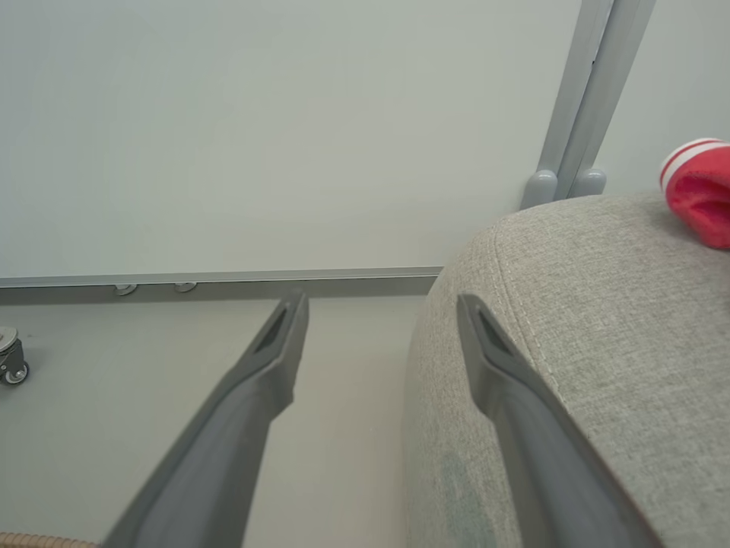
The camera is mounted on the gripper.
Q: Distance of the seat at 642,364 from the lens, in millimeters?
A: 130 mm.
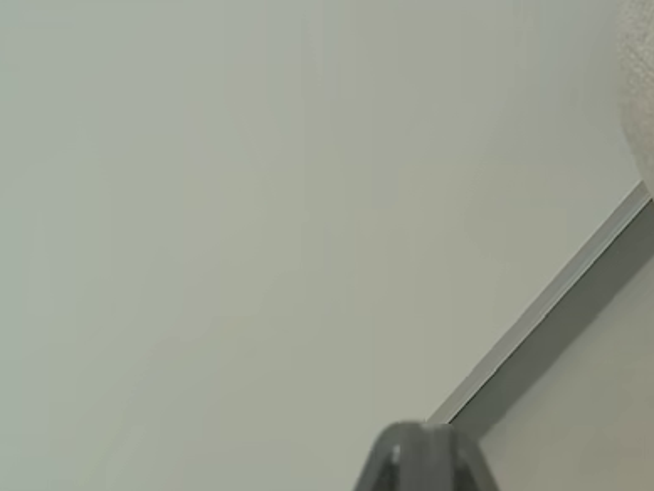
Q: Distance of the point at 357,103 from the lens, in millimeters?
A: 643 mm.
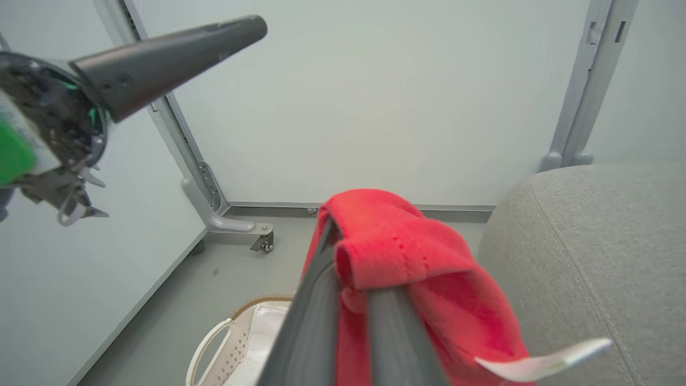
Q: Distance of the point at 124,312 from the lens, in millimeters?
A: 559 mm.
